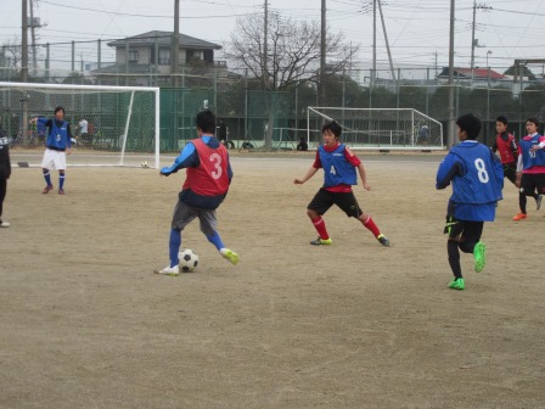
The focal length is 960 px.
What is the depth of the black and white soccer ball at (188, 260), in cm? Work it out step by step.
Edges: (188, 248), (188, 272)
Real size ≈ 23.7 cm
Apparent size = 272 − 248 = 24 px
Distance = focal length × real size / apparent size = 960 × 23.7 / 24 = 948.0 cm
